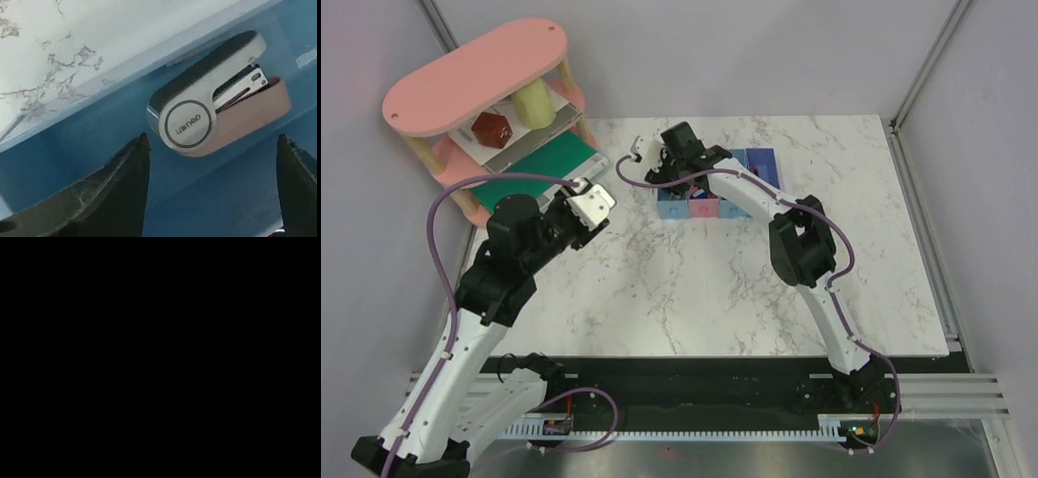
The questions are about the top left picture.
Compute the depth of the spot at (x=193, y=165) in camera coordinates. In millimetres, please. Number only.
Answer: 213
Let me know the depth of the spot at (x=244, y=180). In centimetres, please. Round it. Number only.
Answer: 19
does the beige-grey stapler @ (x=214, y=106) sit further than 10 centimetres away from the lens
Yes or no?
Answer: yes
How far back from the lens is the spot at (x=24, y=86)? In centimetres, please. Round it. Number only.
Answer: 19
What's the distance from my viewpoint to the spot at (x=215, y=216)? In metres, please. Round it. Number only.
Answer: 0.18
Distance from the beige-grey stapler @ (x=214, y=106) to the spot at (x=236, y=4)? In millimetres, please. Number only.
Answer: 58
